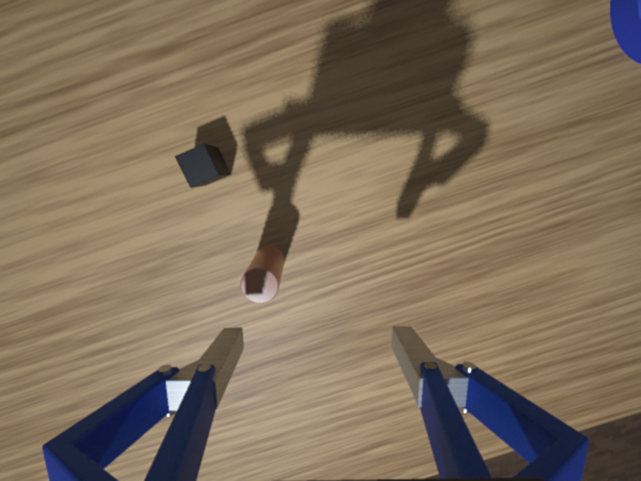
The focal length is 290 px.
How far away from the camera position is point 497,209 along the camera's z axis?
0.23 metres

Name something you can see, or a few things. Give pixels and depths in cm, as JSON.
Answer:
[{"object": "cylinder", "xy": [263, 275], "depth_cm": 17.4}, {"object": "block", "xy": [202, 165], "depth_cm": 17.9}]

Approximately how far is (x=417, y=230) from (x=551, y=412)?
22.3cm

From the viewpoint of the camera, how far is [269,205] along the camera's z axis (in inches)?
8.51

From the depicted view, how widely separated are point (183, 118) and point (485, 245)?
9.50 inches

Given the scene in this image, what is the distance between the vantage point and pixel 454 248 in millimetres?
231

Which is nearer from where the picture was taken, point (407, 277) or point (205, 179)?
point (205, 179)

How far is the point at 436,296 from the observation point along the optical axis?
0.786ft

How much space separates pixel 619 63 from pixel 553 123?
57mm

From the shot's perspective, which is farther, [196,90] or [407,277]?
[407,277]

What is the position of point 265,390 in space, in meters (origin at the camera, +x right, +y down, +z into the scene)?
(-0.047, 0.129, 0.252)

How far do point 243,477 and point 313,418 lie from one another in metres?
0.09

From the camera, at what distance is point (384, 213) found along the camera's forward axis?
8.73 inches

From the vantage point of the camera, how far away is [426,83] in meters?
0.20

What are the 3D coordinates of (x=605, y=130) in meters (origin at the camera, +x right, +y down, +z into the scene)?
(0.209, -0.081, 0.215)

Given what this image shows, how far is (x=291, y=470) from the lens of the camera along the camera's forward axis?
27.4 centimetres

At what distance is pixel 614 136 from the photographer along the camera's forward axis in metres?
0.22

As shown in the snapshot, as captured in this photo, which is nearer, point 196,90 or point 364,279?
point 196,90
